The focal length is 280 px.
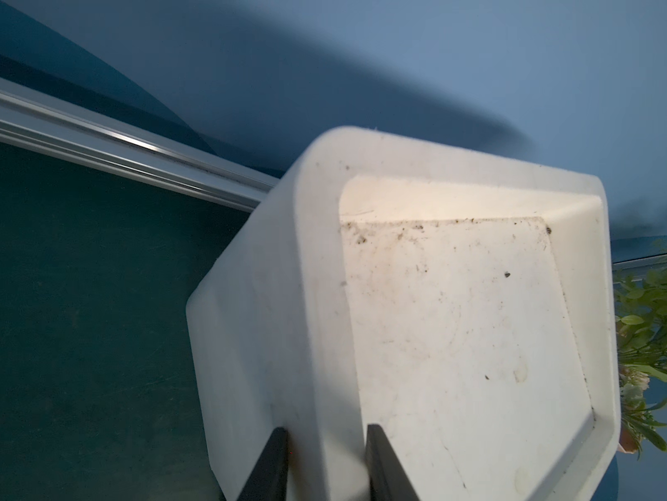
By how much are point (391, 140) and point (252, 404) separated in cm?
10.7

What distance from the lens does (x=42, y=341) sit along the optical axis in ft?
0.754

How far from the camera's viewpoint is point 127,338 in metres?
0.260

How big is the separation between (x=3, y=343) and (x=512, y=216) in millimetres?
406

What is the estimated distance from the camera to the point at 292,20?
187 millimetres

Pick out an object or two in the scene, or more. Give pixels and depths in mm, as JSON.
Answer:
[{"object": "white cabinet", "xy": [452, 324], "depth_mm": 149}]

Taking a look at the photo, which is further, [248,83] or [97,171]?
[97,171]

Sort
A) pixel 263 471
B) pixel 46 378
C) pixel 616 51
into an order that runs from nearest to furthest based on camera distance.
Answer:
pixel 263 471, pixel 616 51, pixel 46 378

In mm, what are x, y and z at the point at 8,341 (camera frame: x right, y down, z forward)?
(-266, 69, 219)

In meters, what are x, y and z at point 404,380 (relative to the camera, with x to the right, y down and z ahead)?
(0.033, 0.056, 0.127)

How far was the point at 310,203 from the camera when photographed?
0.076 meters

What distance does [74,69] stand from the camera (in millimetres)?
220

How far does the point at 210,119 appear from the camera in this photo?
0.863 ft

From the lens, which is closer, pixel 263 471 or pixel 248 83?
pixel 263 471

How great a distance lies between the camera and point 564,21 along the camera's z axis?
184 mm

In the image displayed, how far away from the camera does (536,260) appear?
213mm

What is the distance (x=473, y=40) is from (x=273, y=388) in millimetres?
232

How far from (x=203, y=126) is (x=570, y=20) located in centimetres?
28.6
